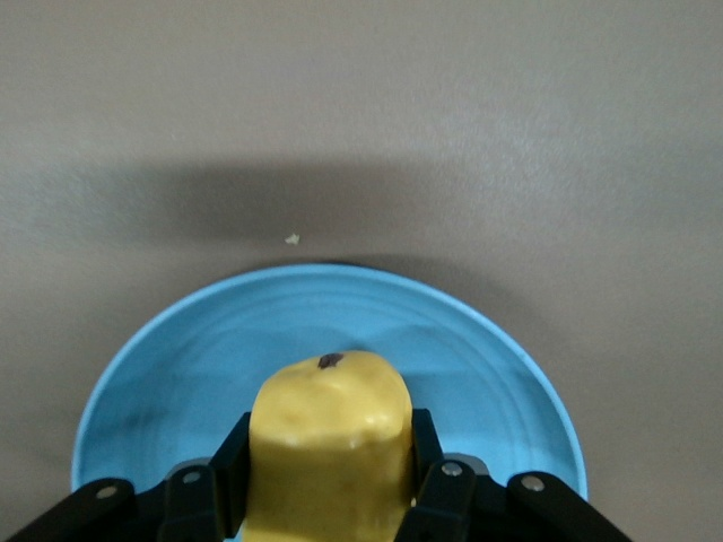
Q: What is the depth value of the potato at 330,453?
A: I'd say 4.8 inches.
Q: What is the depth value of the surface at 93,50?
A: I'd say 6.4 inches.
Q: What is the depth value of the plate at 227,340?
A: I'd say 6.8 inches.
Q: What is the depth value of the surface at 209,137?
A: I'd say 6.5 inches.
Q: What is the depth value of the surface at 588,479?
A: I'd say 7.3 inches.
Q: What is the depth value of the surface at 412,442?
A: I'd say 5.4 inches.
